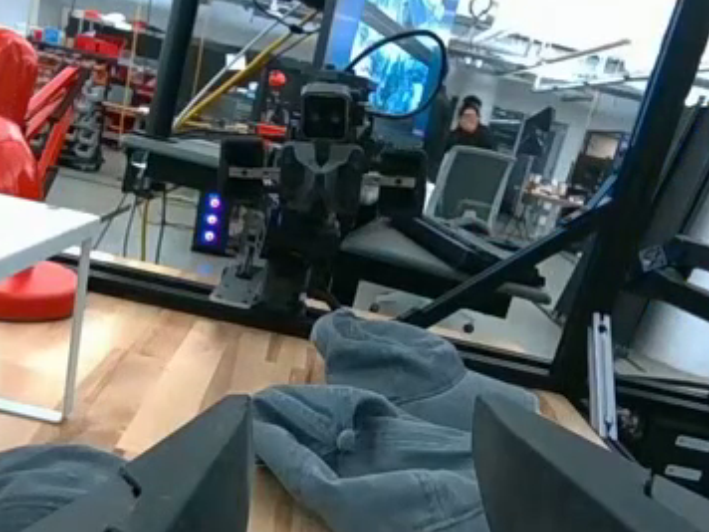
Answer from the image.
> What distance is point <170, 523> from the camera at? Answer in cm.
Approx. 6.2 centimeters
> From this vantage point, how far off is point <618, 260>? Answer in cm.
Approx. 75.4 centimeters
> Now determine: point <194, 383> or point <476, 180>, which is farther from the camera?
Point <476, 180>
